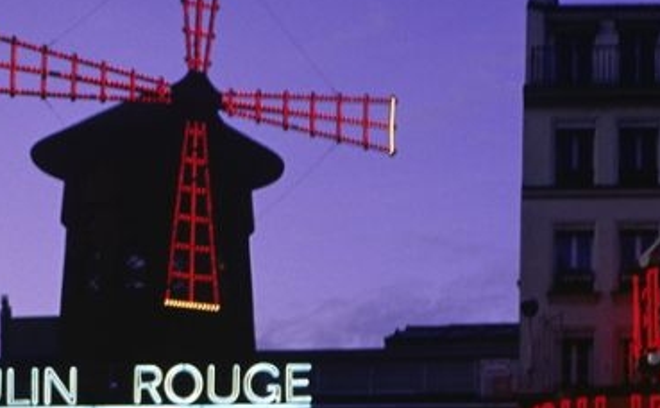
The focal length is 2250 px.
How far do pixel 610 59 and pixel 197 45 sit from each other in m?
11.3

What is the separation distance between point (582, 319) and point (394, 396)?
4.82 m

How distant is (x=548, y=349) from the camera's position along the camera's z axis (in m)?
52.9

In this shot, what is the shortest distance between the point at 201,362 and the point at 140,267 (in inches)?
120

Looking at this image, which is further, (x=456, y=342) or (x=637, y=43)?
(x=456, y=342)

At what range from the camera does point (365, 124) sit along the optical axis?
5846 cm

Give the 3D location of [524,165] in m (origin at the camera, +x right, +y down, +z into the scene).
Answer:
(4.66, -0.92, 53.60)

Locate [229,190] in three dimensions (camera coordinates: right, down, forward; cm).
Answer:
(-256, -34, 5780)

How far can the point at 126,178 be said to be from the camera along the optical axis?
55908 millimetres

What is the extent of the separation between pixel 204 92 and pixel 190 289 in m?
5.20

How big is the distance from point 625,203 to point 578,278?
2097 millimetres

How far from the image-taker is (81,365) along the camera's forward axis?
2120 inches

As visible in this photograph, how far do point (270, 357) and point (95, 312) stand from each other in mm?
5060

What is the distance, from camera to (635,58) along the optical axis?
176ft

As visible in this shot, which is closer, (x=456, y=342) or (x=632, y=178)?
(x=632, y=178)

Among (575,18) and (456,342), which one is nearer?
(575,18)

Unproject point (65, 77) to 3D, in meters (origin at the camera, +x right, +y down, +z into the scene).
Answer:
(-6.50, -3.10, 55.78)

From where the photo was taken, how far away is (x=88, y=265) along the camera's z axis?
56425 millimetres

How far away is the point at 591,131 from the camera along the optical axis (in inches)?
2110

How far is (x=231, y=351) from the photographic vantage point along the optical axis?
186 feet

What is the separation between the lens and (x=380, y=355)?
57.5 metres
